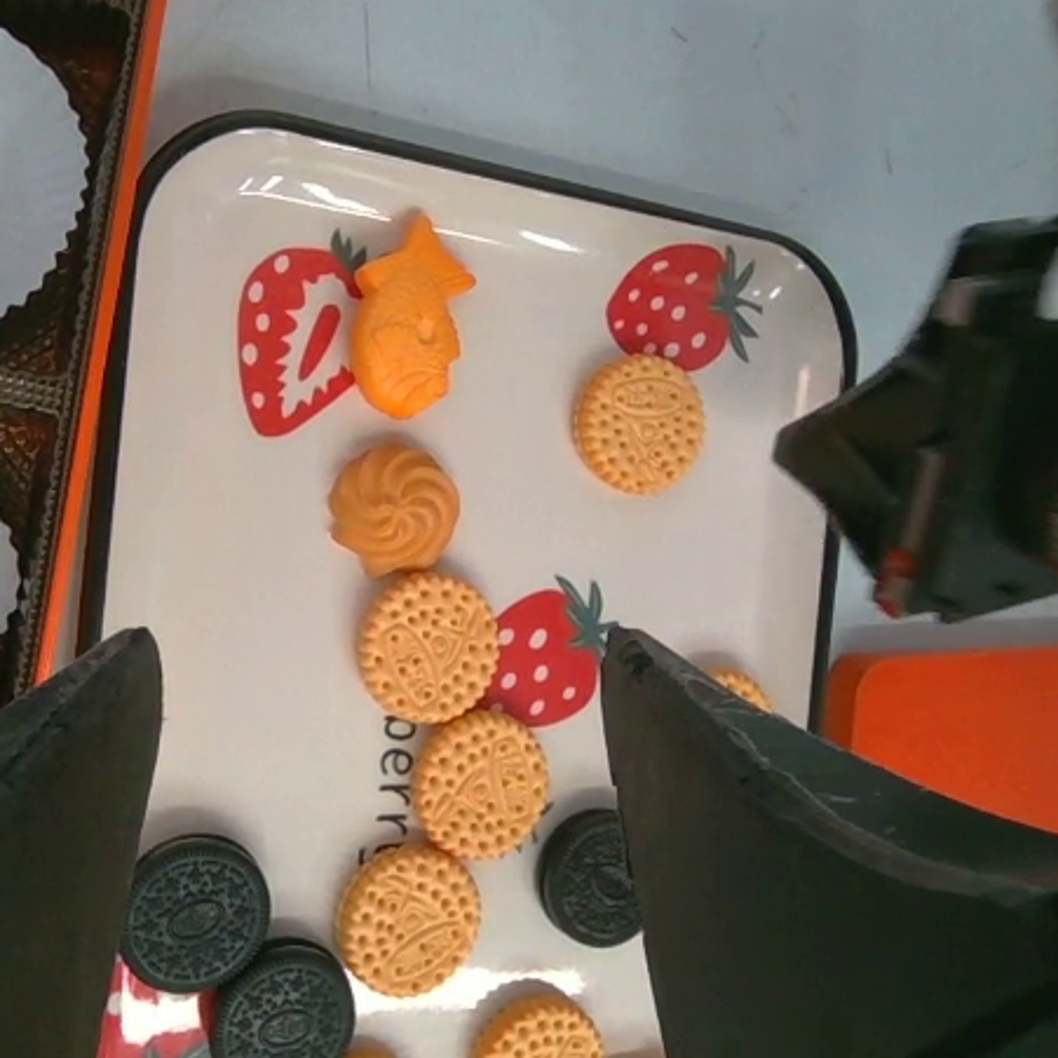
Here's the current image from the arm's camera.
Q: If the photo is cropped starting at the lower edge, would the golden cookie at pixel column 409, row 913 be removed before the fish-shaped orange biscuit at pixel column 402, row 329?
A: Yes.
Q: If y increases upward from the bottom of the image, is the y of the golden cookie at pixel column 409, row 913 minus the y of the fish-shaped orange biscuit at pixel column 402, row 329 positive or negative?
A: Negative.
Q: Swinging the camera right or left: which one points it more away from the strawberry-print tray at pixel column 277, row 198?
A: Right.
